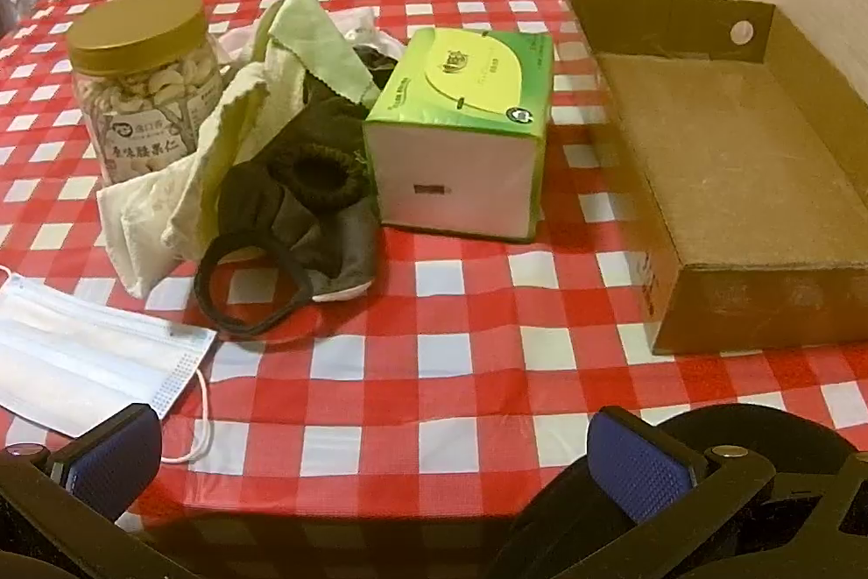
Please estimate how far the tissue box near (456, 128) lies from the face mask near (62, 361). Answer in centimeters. 25.3 centimeters.
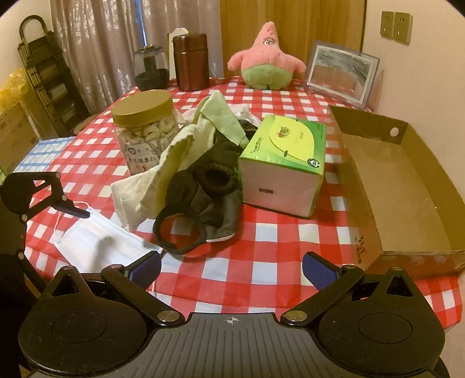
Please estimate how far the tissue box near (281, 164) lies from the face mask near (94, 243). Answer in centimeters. 26.7 centimeters.
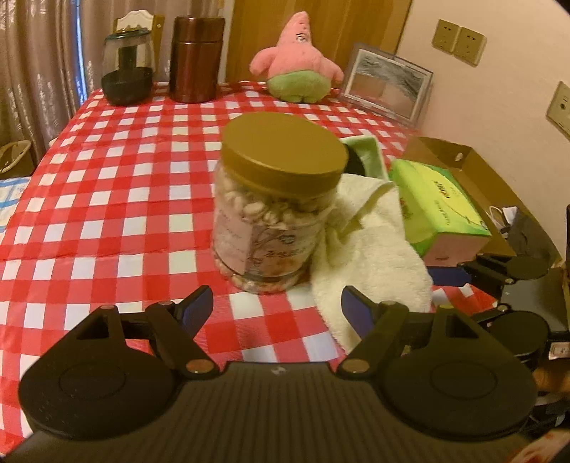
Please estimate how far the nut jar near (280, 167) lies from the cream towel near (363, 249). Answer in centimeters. 12.4 centimeters.
